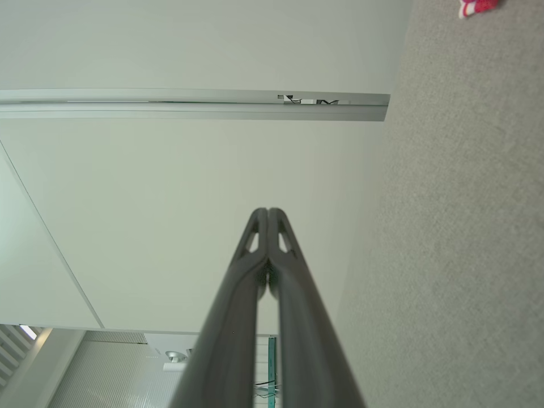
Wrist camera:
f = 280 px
**Question:** Tell me the distance between the camera and the spot at (365, 227).
**Answer:** Looks like 42.8 cm.

**Question:** Tell me the distance between the camera and the table at (506, 226).
**Answer:** Looks like 16.1 cm.

**Question:** Tell me the distance between the camera and the spot at (464, 339).
**Answer:** Looks like 19.4 cm.

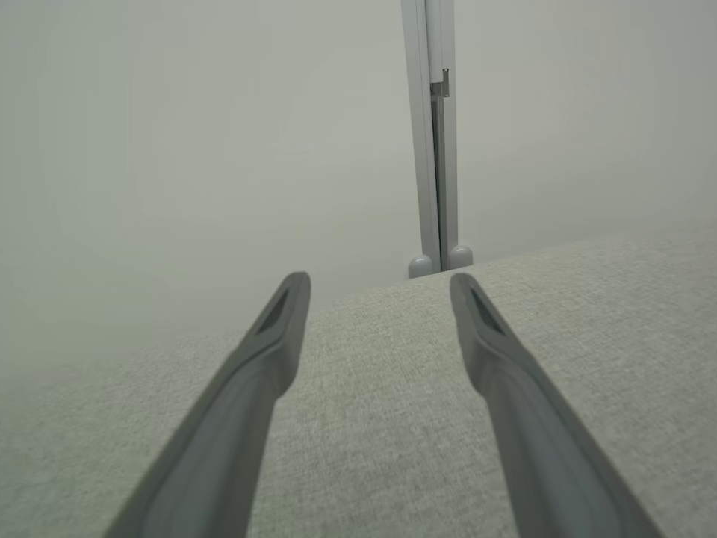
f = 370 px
**Question:** Tell me the distance between the camera and the grey upright post at (437, 134).
**Answer:** Looks like 50.6 cm.

**Question:** Tell me the distance between the camera and the spot at (356, 125).
**Answer:** Looks like 47.6 cm.

**Question:** Tell me the distance between the camera and the spot at (661, 88).
**Answer:** Looks like 53.1 cm.

